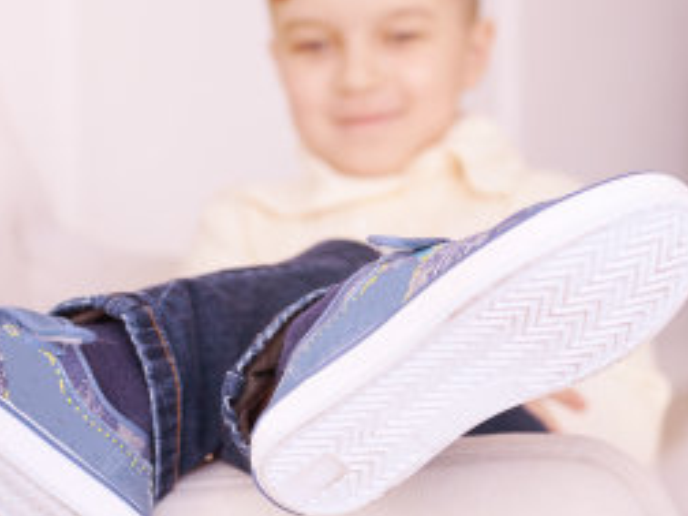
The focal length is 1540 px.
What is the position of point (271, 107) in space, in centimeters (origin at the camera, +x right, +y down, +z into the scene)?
(-10, -21, 218)

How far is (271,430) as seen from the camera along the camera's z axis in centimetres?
68

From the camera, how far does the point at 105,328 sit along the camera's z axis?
33.4 inches

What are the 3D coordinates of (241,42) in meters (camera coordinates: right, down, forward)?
(-0.14, -0.30, 2.13)

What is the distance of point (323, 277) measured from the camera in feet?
3.09

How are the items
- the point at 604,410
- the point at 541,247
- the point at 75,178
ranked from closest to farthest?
1. the point at 541,247
2. the point at 604,410
3. the point at 75,178

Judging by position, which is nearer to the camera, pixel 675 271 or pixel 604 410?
pixel 675 271

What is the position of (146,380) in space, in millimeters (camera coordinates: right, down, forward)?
(-105, 65, 824)

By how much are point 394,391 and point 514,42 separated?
198cm

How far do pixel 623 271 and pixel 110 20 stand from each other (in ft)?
4.58

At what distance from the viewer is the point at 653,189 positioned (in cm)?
64

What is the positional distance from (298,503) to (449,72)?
0.70 meters

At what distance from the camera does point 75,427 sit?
75cm

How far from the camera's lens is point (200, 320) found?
0.88 m

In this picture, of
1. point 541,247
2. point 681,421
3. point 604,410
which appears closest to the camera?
point 541,247

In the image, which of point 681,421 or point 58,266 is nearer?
point 58,266

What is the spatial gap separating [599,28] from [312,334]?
2.21 m

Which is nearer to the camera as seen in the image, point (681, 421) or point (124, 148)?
point (124, 148)

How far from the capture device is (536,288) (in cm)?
65

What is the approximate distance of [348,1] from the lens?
1252 mm

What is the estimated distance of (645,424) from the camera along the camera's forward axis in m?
1.19

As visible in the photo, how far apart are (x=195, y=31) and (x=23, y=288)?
86cm

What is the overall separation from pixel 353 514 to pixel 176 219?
1.35m
